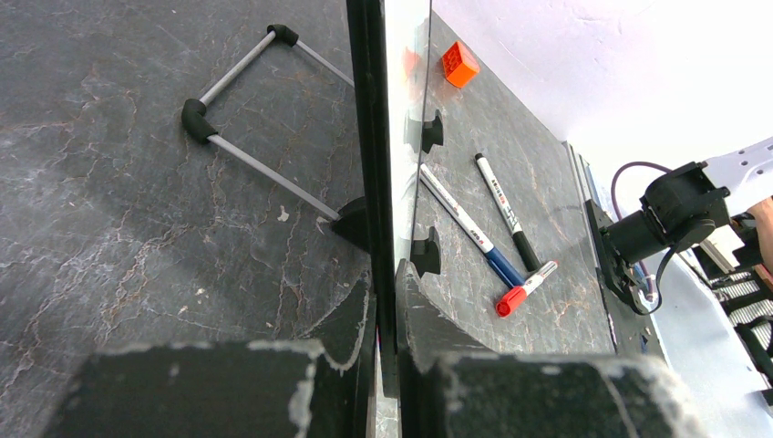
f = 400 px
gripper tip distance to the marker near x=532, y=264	0.27 m
